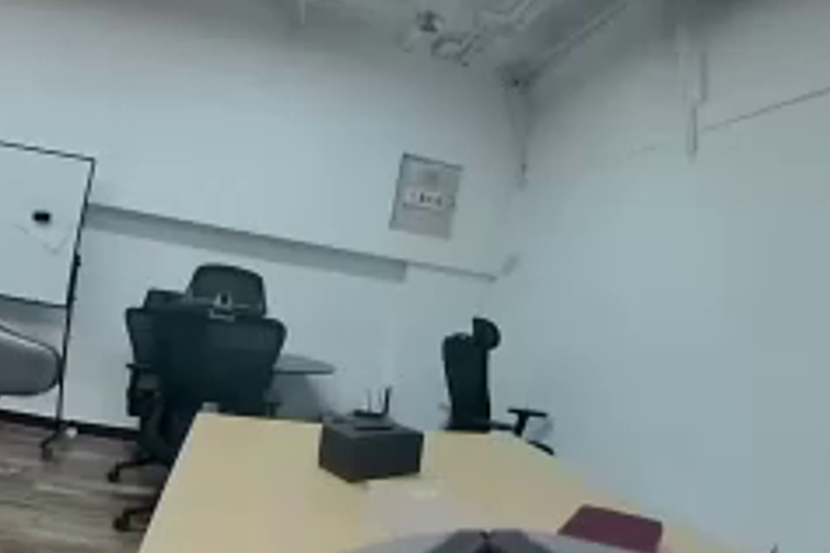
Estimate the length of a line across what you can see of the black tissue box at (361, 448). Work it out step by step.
True span: about 22.4 cm
Edge pixels: (320, 448), (422, 448)
Span in pixels = 422 - 320 = 102 px
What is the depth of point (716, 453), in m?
1.919
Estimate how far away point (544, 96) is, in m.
3.769
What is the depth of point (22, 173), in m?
2.422
